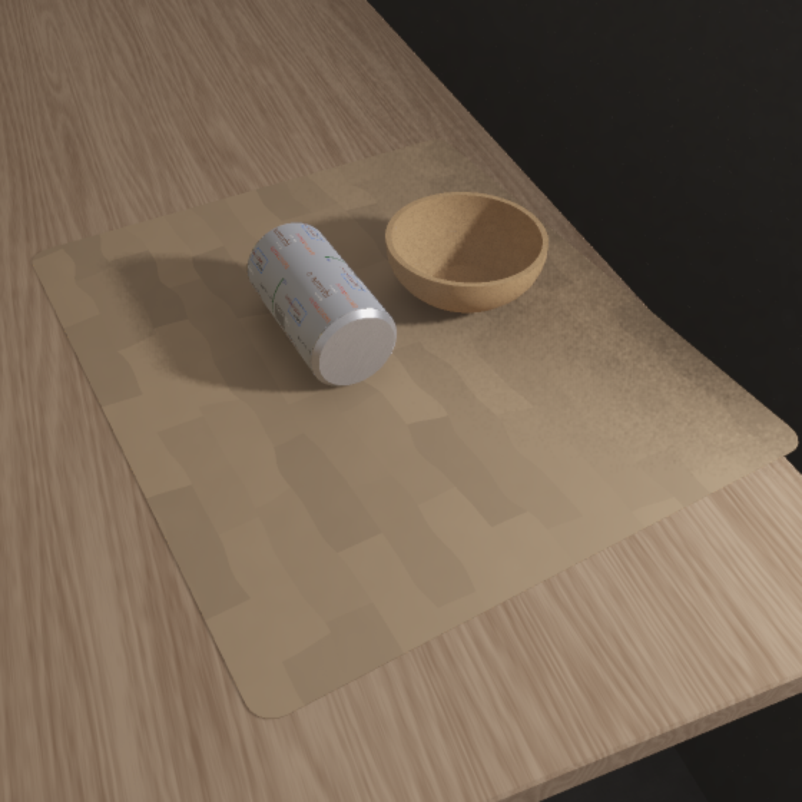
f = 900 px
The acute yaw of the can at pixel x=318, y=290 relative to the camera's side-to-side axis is 61 degrees.
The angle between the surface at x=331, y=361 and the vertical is 0 degrees.
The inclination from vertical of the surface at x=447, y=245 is 48 degrees.
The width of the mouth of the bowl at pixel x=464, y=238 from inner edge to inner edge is 11.5 cm.
